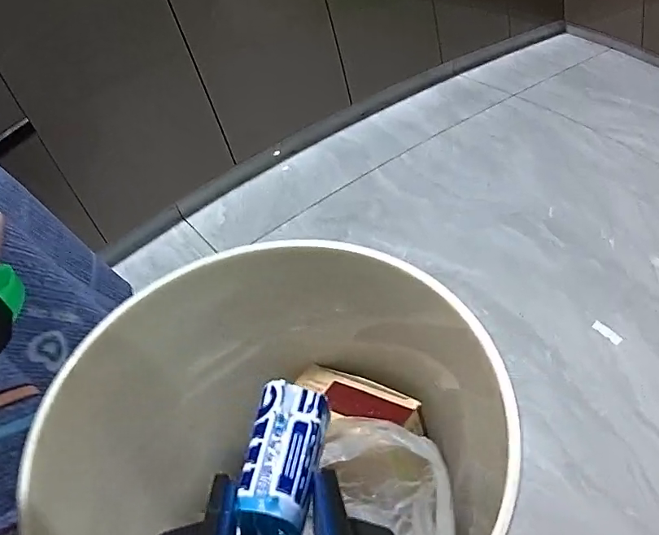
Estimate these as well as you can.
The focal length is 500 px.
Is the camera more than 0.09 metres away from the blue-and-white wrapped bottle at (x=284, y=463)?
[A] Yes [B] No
A
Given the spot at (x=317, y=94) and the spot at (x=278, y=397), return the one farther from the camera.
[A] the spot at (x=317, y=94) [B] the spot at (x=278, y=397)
A
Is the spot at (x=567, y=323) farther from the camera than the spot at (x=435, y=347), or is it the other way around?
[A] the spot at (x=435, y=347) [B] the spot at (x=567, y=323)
B
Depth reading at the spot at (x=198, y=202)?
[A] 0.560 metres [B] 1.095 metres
B
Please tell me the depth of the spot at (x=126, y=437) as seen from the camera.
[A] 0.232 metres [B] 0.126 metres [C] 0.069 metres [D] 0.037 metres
A
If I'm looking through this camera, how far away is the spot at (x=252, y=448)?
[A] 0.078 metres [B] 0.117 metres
B
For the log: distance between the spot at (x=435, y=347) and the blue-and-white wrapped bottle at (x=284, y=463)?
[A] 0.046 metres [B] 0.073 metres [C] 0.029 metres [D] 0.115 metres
D
